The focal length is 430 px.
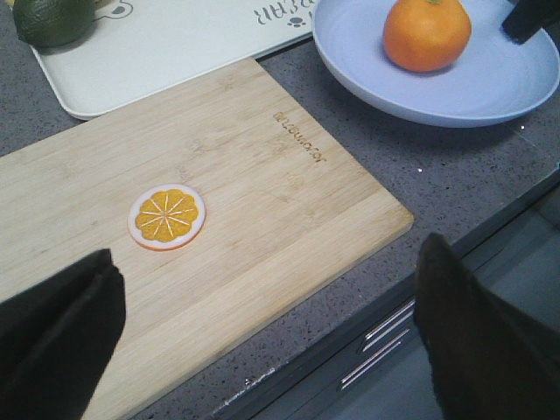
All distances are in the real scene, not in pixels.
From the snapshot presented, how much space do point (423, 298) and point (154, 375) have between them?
0.212 metres

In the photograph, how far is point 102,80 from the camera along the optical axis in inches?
17.18

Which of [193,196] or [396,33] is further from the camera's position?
[396,33]

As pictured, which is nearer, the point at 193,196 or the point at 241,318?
the point at 241,318

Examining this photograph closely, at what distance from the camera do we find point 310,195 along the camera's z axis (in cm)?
34.0

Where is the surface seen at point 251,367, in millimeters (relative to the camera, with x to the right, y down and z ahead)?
(-19, 114, 278)

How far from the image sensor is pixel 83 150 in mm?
365

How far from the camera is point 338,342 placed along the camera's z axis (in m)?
0.331

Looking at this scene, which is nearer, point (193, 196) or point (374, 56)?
point (193, 196)

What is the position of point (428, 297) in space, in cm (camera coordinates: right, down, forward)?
(3.4, 2.5, 10.0)

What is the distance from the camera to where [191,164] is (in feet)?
1.174

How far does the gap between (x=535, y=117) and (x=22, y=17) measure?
503 millimetres

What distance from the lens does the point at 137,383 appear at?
0.259 m

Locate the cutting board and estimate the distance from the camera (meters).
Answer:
(263,175), 0.352 meters

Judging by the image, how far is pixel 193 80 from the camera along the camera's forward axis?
42.0 cm

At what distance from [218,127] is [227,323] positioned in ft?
0.582

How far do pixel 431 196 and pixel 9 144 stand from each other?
0.371 metres

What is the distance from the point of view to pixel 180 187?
34.0 centimetres
